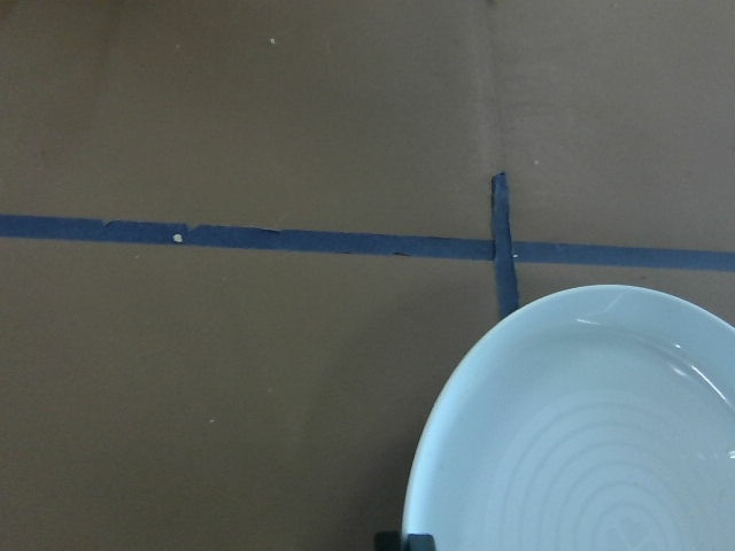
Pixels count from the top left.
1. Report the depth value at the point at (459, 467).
Looks like 7.1 in.
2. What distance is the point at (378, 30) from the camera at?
The depth is 10.7 in.
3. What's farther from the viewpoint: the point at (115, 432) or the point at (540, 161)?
I think the point at (540, 161).
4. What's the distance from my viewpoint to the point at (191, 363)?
The depth is 7.9 in.
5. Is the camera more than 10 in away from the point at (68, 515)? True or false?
False
